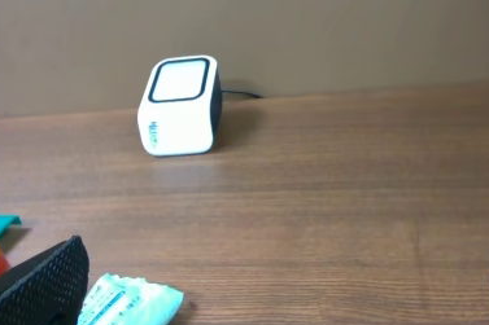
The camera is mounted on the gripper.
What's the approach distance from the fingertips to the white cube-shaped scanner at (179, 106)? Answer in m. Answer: 0.38 m
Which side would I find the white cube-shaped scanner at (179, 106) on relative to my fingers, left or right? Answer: Left
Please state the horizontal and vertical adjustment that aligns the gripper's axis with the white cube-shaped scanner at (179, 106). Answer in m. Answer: 0.13 m left and 0.14 m down
